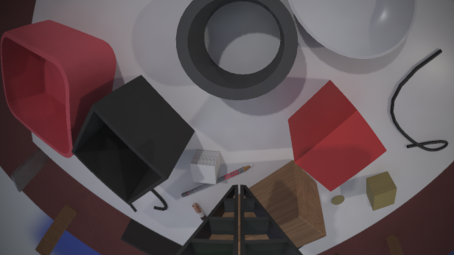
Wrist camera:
Prompt: Robot, how far are your fingertips from the pencil? (Unit: cm)
Response: 16.0 centimeters.

Prompt: Which side of the fingers is the bin at (140, 132) on, and how far over? (Unit: cm)
Response: 9.4 centimeters left.

Prompt: left or right of the gripper, the block at (332, 138)?
Response: Right.

Prompt: How far ahead of the fingertips, along the approach axis, is the block at (286, 206)? (Unit: cm)
Response: 4.5 centimeters.

Prompt: Sideways, where's the block at (286, 206) compared to the fingertips? (Unit: cm)
Response: 5.0 centimeters right.

Prompt: I need to center on the cube at (205, 166). Shift left or right?
Response: Left.

Prompt: Sideways adjustment for the roll of tape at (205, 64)? (Unit: cm)
Response: 3.1 centimeters left.

Prompt: Test item: indicate whether the coin is located left or right of the gripper.
Response: Right.

